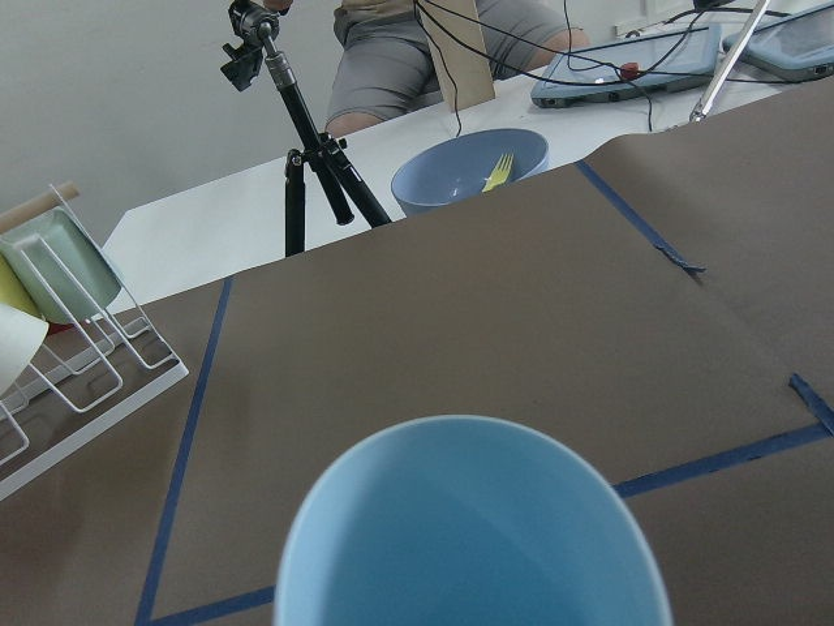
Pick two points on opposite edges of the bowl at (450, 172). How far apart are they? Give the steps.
Real span ≈ 19.3 cm
Edge pixels: (393, 190), (545, 139)
Apparent span = √((545 - 393)² + (190 - 139)²) = 160 px
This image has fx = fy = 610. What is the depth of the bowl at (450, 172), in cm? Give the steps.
Distance = focal length × real span / apparent span = 610 × 19.3 / 160 = 73.6 cm
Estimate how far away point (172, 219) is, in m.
1.16
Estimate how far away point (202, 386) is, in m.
0.52
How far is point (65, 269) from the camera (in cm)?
48.4
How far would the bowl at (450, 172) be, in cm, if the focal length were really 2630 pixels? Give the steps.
Distance = focal length × real span / apparent span = 2630 × 19.3 / 160 = 317.2 cm
